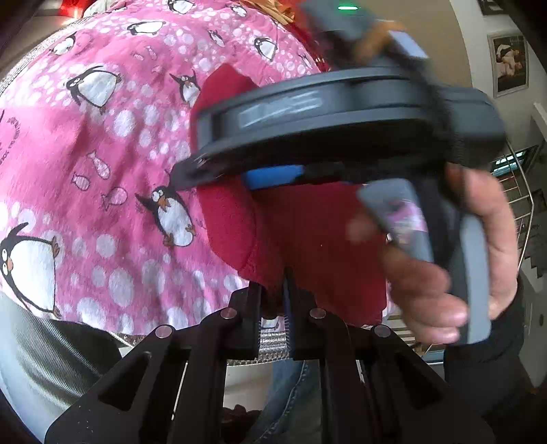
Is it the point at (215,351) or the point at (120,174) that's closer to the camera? the point at (215,351)
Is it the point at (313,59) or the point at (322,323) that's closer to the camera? the point at (322,323)
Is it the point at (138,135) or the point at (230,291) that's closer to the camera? the point at (138,135)
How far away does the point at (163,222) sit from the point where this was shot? ~13.7 cm
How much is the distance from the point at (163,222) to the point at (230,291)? ~7.9 cm
